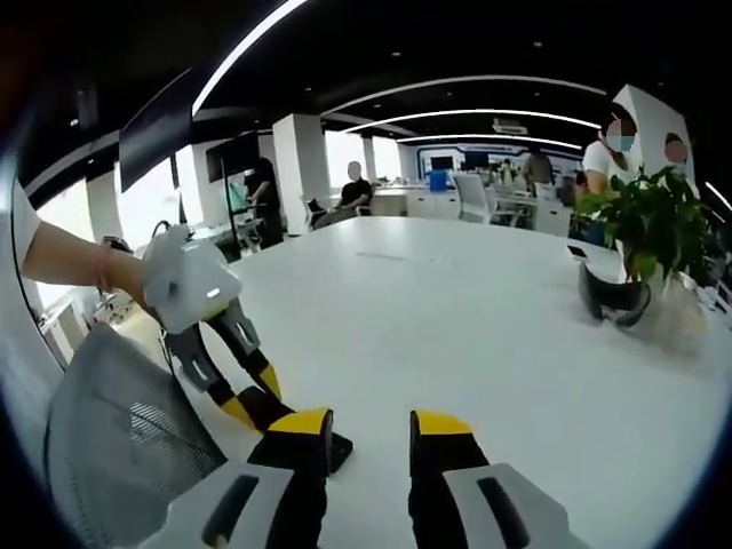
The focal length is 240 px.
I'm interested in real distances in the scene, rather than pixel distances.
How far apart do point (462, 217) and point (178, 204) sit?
219.0cm

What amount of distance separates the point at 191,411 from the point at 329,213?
9.602 feet

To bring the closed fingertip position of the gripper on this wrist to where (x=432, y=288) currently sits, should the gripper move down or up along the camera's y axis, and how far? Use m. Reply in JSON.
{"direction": "up", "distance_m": 0.067}

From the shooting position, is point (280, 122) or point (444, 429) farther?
point (280, 122)

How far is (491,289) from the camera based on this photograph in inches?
17.16

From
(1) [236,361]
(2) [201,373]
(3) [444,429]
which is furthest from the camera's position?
(1) [236,361]

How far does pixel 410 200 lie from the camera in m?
2.813

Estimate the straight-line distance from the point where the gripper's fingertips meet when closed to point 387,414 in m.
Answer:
0.121

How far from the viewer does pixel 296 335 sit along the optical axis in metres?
0.371

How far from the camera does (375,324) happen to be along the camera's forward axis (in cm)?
38.0

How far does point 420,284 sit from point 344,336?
0.212 m

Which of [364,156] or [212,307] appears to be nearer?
[212,307]

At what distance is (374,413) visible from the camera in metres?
0.231

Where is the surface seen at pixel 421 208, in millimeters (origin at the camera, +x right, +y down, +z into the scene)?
(655, -1044, 2747)

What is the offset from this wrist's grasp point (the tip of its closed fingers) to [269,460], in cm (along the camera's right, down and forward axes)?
(-4.4, -0.1, -6.6)

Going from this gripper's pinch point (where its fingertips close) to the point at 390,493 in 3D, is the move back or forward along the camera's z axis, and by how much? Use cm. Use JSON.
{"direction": "forward", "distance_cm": 2.2}

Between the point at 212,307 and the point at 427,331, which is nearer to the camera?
the point at 212,307

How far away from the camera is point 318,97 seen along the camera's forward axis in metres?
2.846

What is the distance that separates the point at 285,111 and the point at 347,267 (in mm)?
4108

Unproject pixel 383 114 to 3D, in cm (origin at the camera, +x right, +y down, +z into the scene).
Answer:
(35.1, -385.7, 411.9)

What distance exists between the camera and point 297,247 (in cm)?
87.6

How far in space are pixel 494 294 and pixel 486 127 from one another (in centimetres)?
609.5

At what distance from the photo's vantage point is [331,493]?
15.2 centimetres

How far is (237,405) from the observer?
0.648 ft

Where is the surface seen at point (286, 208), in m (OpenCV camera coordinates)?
(-1.518, -1.621, 4.166)

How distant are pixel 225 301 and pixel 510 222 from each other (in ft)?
7.462

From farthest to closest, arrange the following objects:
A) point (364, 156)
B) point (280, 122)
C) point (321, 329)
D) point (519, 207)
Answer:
1. point (364, 156)
2. point (280, 122)
3. point (519, 207)
4. point (321, 329)
